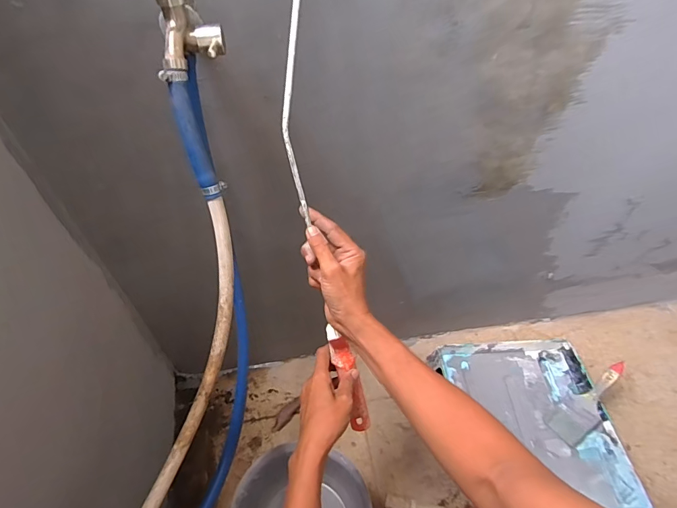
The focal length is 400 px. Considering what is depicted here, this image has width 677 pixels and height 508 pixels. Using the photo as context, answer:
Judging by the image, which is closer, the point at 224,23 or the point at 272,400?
the point at 224,23

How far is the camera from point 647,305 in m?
1.072

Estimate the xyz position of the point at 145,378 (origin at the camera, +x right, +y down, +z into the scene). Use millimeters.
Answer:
(-374, 242, 759)

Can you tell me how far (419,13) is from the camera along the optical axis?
1.641 feet

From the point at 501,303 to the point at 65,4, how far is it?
92.6 cm

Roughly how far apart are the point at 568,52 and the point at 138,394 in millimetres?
862

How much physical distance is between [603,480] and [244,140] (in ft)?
2.853

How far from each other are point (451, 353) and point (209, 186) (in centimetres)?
67.3

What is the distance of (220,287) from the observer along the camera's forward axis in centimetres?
46.7

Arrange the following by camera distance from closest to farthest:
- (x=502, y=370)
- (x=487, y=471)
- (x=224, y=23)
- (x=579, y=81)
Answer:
(x=487, y=471) < (x=224, y=23) < (x=579, y=81) < (x=502, y=370)

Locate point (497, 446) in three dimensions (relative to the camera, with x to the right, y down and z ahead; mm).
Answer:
(154, 186, 383)

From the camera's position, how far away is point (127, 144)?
0.532m

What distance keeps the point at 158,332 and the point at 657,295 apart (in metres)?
1.237

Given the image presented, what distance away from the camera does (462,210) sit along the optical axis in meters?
0.740

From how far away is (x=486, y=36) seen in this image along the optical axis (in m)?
0.536

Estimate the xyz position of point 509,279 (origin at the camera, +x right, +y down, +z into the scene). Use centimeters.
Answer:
(38.7, 6.1, 93.0)

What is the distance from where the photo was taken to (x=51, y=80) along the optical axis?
469 mm

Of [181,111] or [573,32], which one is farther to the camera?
[573,32]

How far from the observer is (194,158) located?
1.406ft

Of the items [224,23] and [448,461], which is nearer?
[448,461]

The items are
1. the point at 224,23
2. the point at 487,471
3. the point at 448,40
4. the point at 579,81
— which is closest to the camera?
the point at 487,471

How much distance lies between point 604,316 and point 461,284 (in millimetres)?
406

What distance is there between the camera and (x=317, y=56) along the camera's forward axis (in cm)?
51.8
